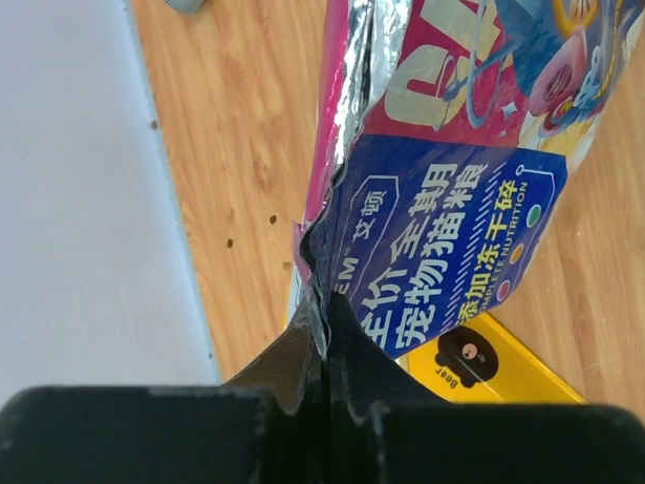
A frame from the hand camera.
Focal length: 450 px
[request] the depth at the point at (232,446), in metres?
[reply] About 0.031 m
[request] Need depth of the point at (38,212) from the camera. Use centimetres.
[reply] About 48.4 cm
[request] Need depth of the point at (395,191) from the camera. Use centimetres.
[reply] About 13.4 cm
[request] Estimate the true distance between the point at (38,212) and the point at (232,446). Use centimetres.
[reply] About 54.3 cm
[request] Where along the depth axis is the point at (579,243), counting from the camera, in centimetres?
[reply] About 33.7 cm
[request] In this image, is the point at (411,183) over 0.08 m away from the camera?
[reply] Yes
